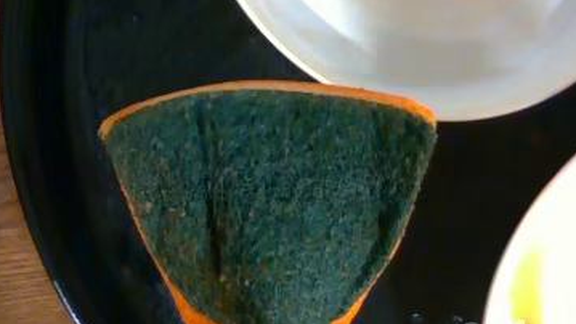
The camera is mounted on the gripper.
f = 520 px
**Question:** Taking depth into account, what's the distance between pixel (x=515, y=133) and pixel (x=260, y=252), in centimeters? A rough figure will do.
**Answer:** Around 17 cm, point to point.

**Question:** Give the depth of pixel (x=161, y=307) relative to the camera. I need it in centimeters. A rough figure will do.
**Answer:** Close to 19 cm.

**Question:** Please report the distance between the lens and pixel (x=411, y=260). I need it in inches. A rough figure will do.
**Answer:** Close to 8 in.

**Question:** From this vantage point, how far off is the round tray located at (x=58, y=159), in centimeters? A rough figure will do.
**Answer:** It's 18 cm away.

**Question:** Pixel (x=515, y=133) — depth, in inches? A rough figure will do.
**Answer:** 9 in from the camera.

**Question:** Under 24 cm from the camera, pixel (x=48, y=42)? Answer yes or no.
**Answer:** Yes

